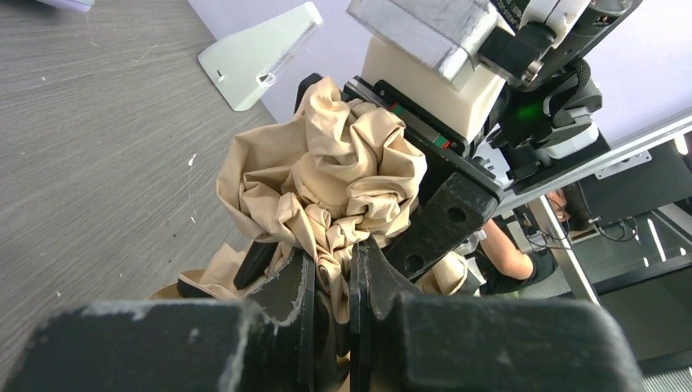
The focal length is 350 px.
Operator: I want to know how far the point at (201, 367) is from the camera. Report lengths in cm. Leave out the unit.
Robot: 3.0
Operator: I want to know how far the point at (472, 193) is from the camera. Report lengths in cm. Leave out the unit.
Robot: 13.9
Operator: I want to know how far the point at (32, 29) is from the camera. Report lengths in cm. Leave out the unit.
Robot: 34.8
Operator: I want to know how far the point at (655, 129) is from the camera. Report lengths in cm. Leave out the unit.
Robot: 65.1
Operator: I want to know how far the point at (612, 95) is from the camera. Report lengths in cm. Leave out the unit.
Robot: 65.0
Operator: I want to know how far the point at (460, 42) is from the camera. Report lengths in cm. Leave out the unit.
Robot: 9.9
